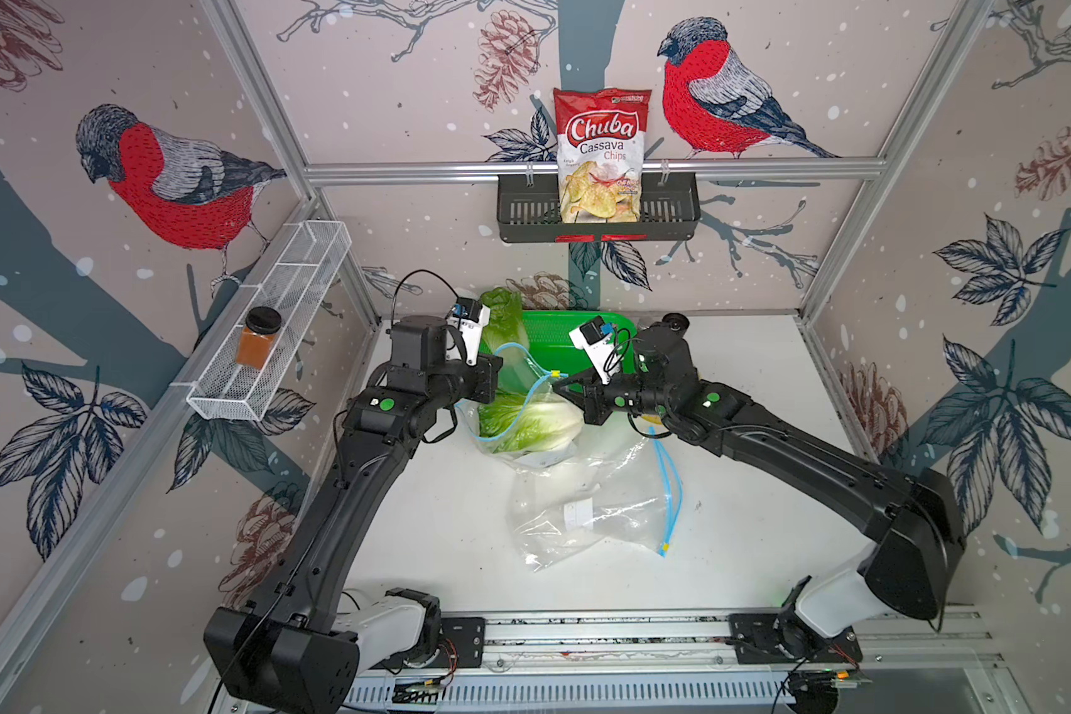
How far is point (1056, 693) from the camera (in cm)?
64.9
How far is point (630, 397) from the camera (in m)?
0.637
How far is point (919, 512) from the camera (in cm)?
42.4
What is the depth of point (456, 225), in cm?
108.9
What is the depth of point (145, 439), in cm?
58.5
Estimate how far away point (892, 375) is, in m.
1.001
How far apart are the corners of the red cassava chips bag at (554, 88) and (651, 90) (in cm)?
18.4
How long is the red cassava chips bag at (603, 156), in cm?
24.9
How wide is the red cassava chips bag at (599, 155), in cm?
16.5
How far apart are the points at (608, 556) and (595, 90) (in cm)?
87.4
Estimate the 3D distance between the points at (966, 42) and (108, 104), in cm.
127.8
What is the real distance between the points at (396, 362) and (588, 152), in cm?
56.9
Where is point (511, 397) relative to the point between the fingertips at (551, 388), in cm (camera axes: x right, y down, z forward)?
-6.8, 1.8, 3.8
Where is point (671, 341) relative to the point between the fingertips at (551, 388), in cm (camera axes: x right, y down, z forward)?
15.7, -7.1, -14.8
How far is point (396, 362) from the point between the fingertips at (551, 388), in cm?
25.8
